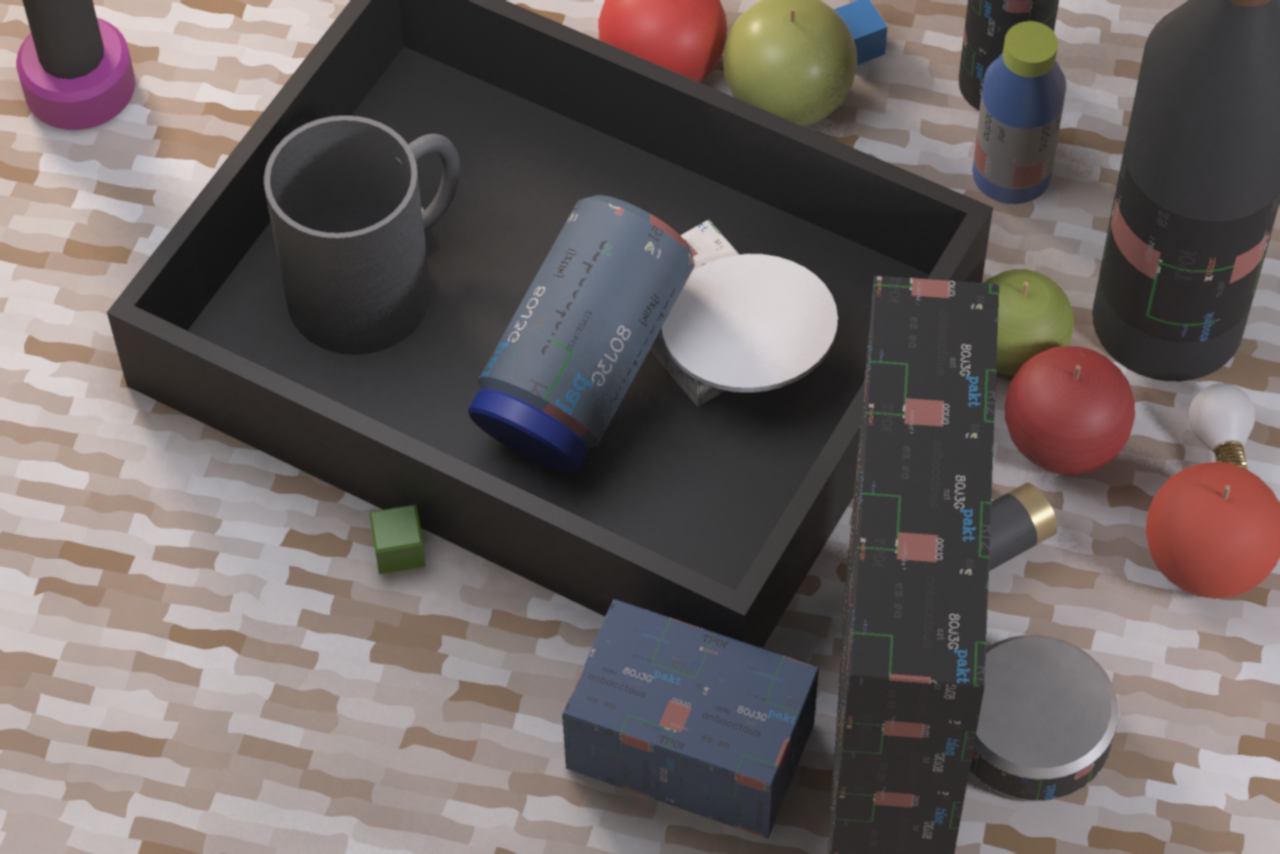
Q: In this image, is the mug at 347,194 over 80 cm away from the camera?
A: yes
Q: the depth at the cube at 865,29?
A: 188 cm
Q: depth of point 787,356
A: 173 cm
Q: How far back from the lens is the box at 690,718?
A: 158 cm
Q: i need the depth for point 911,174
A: 176 cm
